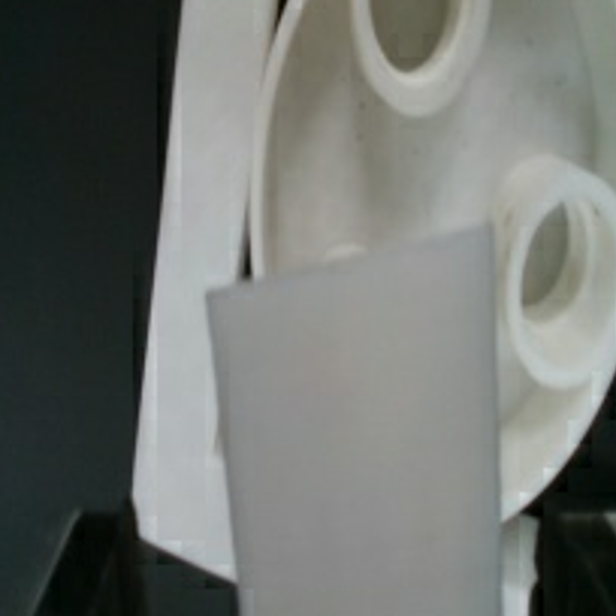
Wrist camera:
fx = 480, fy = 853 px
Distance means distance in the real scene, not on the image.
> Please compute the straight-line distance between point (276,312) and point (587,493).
6.0 inches
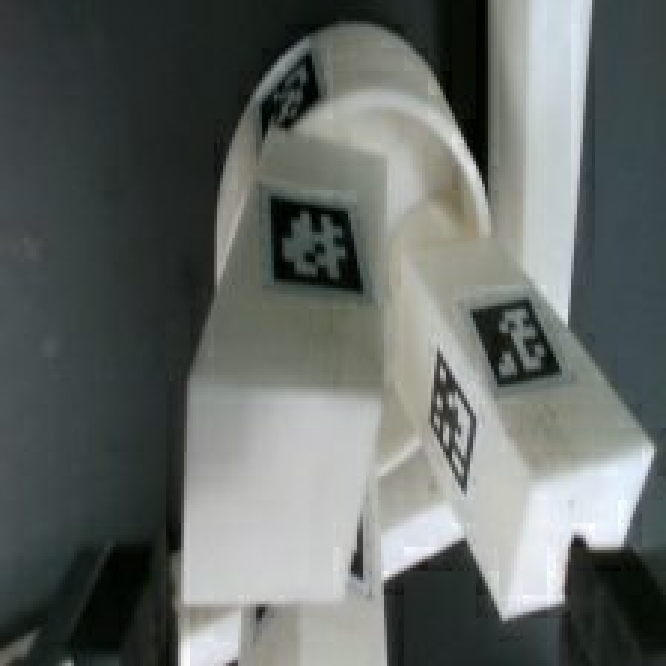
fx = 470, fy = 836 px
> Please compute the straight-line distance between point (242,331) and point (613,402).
4.2 inches
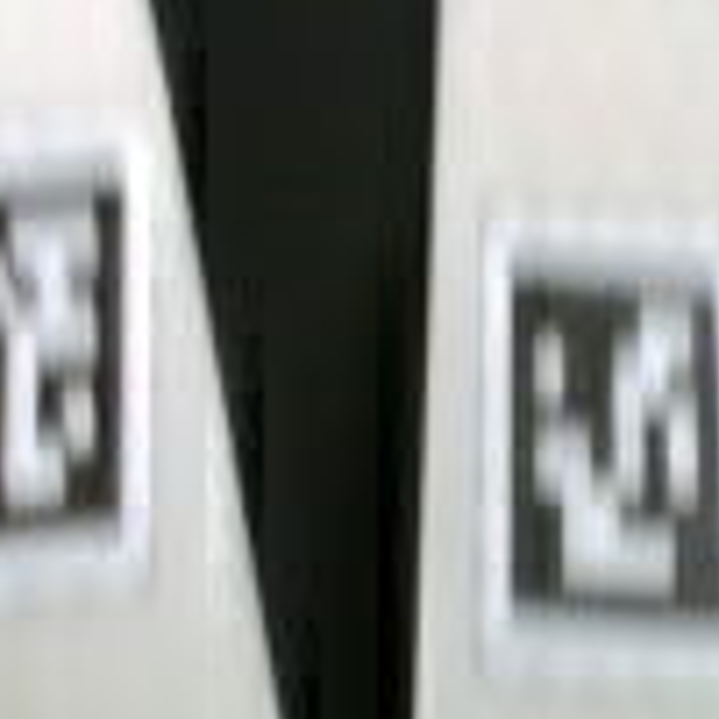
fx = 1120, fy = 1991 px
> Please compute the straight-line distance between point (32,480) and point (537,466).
1.7 inches
